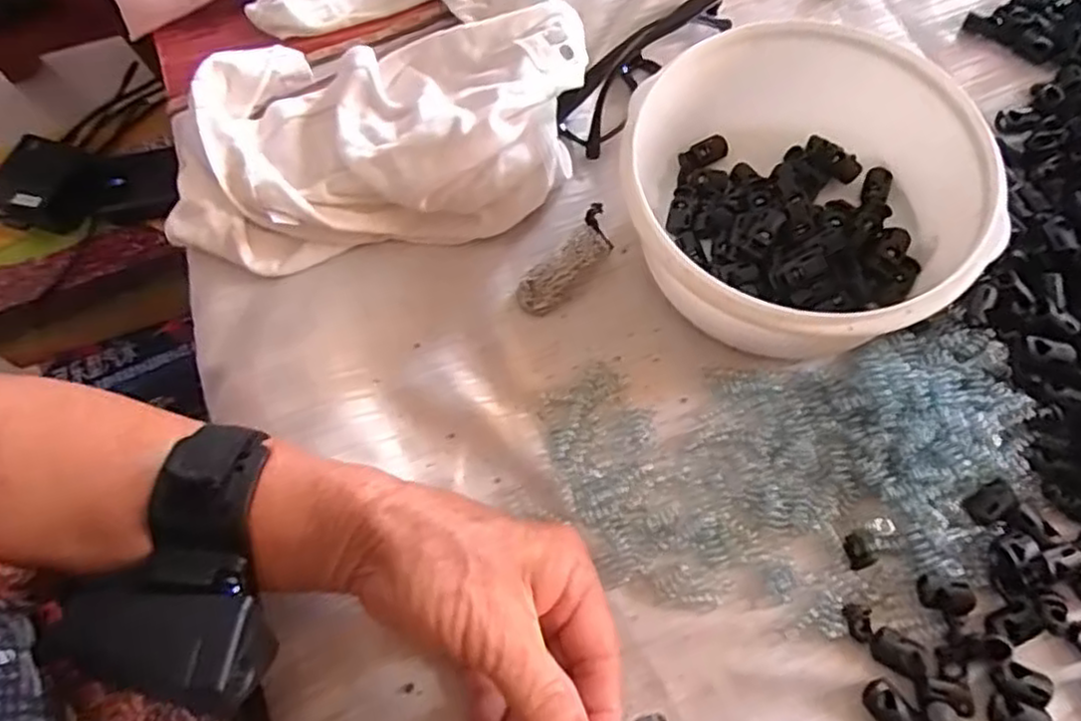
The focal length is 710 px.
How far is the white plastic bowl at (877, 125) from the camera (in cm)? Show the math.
Edges: (623, 190), (1007, 190)
True size ≈ 18.4 cm
Size in pixels = 1007 - 623 = 384 px
Depth = focal length * true size / size in pixels = 710 * 18.4 / 384 = 34.0 cm
